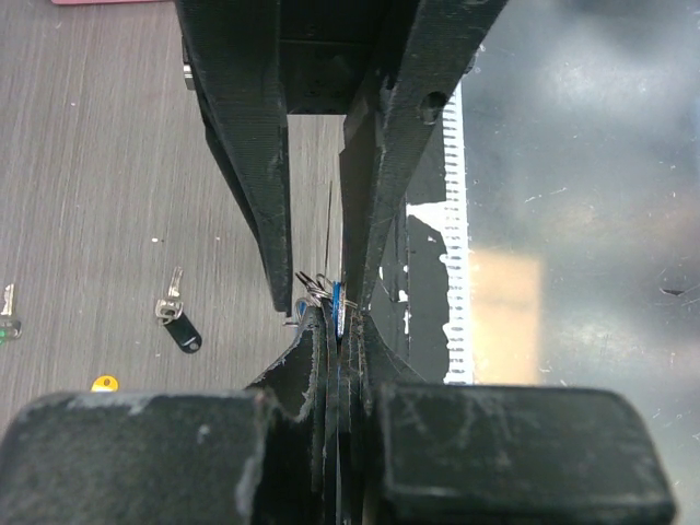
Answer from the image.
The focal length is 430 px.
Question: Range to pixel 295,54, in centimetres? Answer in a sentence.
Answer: It's about 13.0 cm away.

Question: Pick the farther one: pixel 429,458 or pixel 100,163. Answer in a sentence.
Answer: That's pixel 100,163.

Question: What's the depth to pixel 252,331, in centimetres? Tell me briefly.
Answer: About 42.4 cm.

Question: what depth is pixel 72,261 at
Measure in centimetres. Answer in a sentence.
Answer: Its depth is about 41.5 cm.

